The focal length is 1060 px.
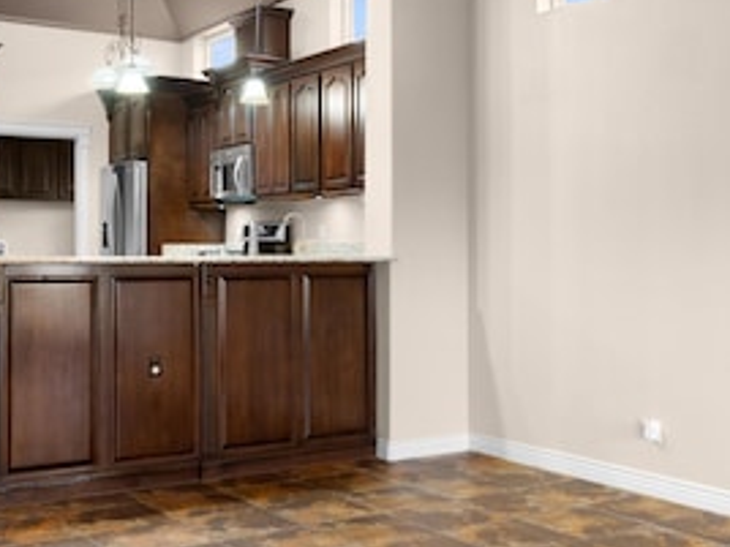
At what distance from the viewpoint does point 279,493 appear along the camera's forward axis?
17.0ft

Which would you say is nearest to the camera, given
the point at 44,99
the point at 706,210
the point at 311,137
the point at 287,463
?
the point at 706,210

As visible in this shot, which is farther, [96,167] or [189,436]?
[96,167]

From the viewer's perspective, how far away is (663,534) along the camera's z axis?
436cm

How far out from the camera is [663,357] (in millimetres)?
5026

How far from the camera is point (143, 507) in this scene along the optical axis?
16.1 ft

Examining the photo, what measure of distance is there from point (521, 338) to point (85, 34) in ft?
17.7

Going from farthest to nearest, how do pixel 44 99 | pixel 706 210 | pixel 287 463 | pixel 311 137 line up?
pixel 44 99 → pixel 311 137 → pixel 287 463 → pixel 706 210

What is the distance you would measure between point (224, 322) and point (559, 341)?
69.8 inches

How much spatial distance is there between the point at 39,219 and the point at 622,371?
687 cm

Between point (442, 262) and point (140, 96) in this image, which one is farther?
point (140, 96)

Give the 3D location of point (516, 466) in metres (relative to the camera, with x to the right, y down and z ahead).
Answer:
(0.83, 1.05, 5.75)

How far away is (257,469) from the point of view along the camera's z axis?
5.65 metres

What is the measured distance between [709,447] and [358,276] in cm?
217

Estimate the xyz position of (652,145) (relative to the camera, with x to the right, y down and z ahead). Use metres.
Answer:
(1.39, -0.62, 5.07)

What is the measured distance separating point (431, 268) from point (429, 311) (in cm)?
25

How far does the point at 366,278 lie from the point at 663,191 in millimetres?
1796

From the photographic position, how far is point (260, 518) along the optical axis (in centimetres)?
470

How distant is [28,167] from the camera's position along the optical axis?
33.6 ft

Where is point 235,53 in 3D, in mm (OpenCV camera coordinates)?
(-1066, -1828, 8837)

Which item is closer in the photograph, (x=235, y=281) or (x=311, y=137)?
(x=235, y=281)

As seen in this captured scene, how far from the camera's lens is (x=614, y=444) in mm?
5283

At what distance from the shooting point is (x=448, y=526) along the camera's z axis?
451 centimetres
